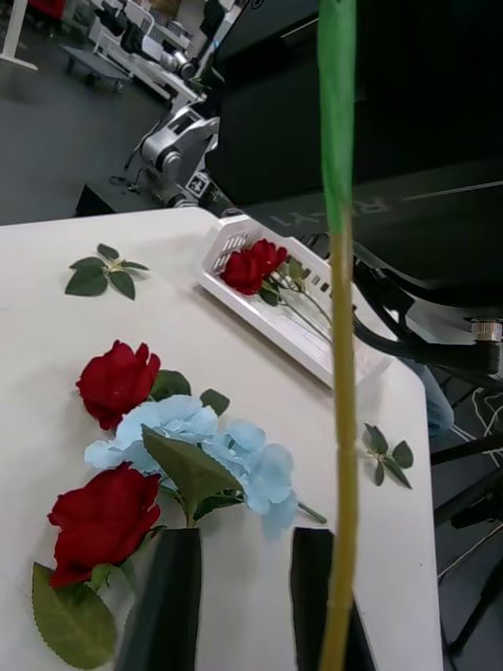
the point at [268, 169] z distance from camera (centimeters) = 11
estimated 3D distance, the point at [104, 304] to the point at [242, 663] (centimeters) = 42
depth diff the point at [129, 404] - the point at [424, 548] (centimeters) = -14
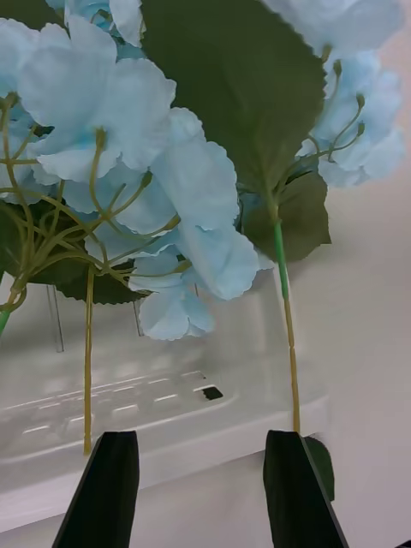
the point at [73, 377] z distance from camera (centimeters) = 25
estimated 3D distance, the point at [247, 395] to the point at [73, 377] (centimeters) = 13
